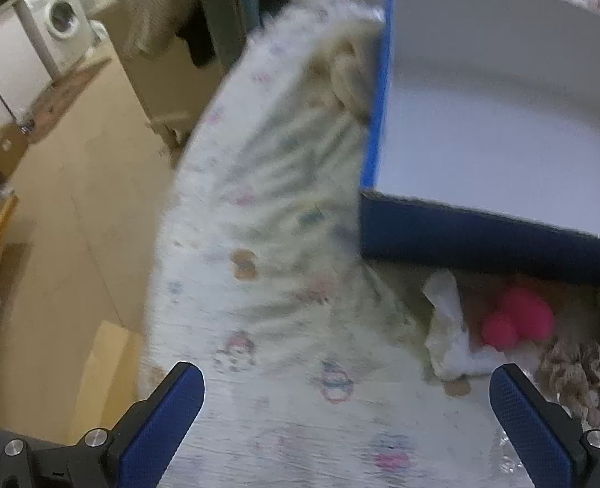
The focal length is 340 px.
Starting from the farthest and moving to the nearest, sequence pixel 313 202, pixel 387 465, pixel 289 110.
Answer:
pixel 289 110, pixel 313 202, pixel 387 465

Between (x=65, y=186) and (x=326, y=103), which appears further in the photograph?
(x=65, y=186)

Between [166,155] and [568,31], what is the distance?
3.786 feet

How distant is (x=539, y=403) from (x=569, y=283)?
20.7 cm

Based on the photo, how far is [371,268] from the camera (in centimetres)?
24.3

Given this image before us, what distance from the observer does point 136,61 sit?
0.772 meters

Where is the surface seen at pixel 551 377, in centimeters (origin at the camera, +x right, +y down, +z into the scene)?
(16.9, 9.0, 17.3)

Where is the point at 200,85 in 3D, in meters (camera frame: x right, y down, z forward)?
(-0.282, -0.429, 0.834)

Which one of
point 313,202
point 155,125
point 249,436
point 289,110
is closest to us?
point 249,436

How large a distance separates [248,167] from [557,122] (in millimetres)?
317

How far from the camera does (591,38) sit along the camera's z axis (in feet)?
0.613

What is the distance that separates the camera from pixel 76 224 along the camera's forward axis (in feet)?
3.402

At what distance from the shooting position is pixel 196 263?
0.865 feet

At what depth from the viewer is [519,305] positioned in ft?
0.612

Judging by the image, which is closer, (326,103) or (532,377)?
(532,377)

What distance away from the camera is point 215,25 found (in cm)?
49.5

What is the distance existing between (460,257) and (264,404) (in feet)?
0.523

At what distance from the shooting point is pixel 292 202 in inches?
11.25

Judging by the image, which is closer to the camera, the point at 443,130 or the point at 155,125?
the point at 443,130

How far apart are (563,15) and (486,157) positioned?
0.544 feet

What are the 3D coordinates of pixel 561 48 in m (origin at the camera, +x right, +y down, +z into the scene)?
(0.242, -0.198, 0.218)

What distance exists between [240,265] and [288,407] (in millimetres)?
111

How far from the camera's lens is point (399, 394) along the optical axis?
0.640 feet
